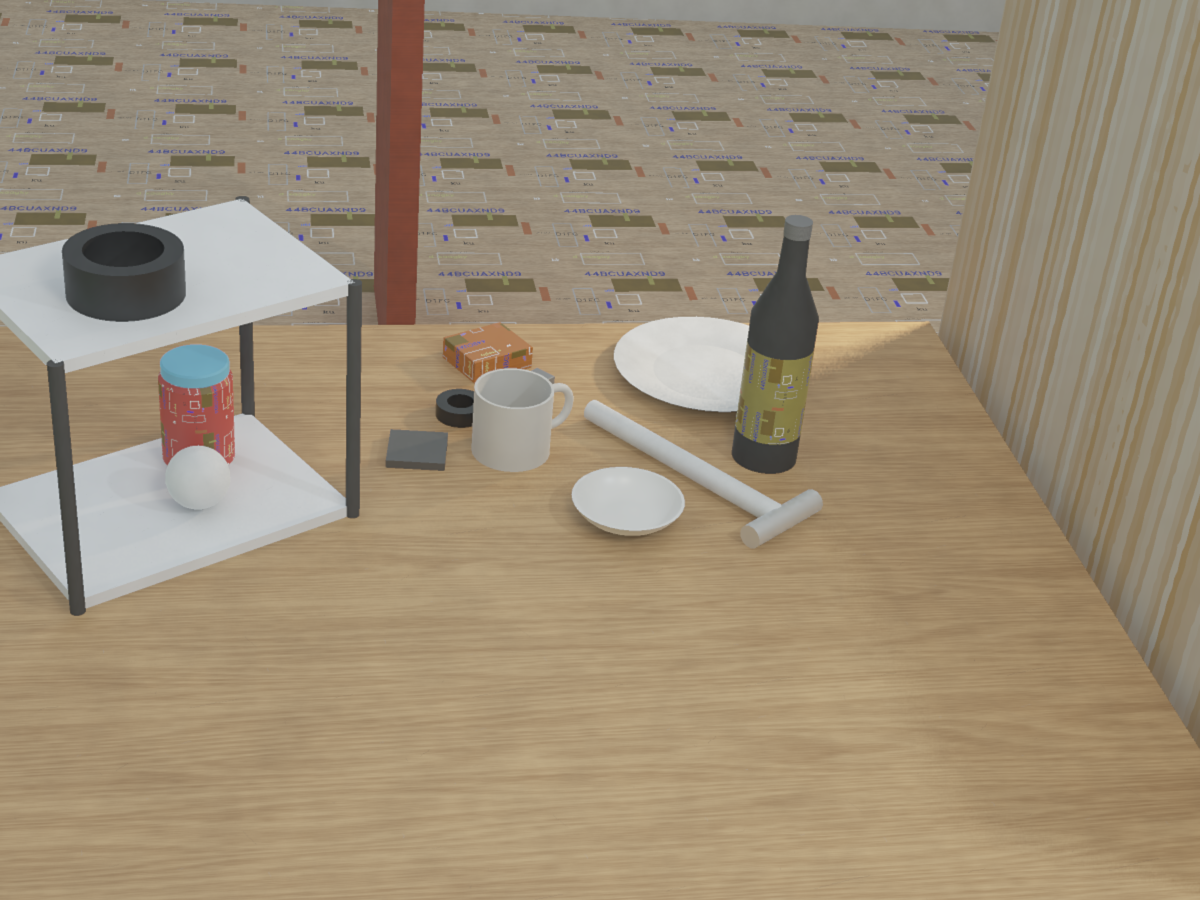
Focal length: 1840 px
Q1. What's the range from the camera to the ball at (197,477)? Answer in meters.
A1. about 1.89 metres

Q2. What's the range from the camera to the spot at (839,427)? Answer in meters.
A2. about 2.21 metres

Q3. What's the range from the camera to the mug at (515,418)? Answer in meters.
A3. about 2.03 metres

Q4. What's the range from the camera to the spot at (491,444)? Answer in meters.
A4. about 2.06 metres

